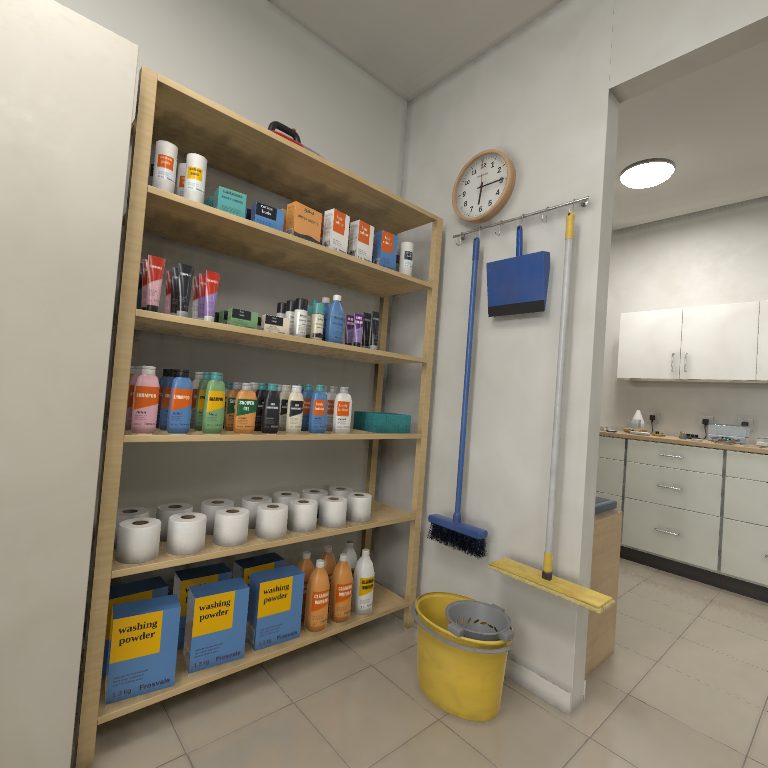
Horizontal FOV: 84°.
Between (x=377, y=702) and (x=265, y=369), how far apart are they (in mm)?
1273

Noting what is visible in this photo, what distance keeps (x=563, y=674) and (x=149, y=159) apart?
2056mm

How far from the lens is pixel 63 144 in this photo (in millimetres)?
982

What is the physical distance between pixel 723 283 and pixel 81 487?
392.6 cm

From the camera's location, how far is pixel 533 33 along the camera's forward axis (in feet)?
5.727

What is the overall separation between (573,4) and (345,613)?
2500 millimetres

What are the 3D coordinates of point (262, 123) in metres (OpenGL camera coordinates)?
(-0.499, 1.070, -1.758)

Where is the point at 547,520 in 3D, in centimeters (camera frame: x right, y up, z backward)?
(56.2, -46.9, -147.1)

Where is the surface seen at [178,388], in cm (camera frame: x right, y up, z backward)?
(-60.3, -1.3, -125.5)

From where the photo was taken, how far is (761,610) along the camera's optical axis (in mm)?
2354

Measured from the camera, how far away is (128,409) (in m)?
1.249

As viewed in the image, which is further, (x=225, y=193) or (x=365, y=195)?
(x=365, y=195)

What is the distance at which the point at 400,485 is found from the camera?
211.4cm

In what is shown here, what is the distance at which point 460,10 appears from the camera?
1.736 meters

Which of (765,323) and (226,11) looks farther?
(765,323)

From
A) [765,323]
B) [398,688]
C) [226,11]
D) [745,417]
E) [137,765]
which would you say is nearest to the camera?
[137,765]

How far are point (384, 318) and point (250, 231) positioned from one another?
3.004ft

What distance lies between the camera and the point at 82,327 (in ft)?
3.331

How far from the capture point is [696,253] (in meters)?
3.238

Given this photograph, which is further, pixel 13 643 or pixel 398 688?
pixel 398 688

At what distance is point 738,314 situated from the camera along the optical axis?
285.4 centimetres

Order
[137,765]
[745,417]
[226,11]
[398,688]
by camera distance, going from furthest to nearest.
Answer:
[745,417]
[226,11]
[398,688]
[137,765]

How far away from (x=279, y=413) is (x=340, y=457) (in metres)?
0.662
